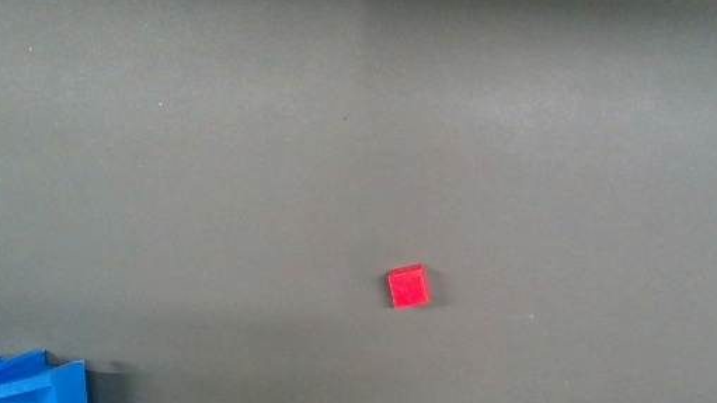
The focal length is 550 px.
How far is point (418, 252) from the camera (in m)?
0.586
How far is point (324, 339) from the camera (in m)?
0.610
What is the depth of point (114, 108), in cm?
57.4
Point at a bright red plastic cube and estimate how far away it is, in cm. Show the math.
Pixel: (409, 282)
Endpoints: (390, 290), (427, 282)
Size in pixels = sqrt((427 - 390)**2 + (290 - 282)**2) = 38 px
Physical size ~ 4.0 cm
Depth = focal length * physical size / size in pixels = 550 * 4.0 / 38 = 57.9 cm
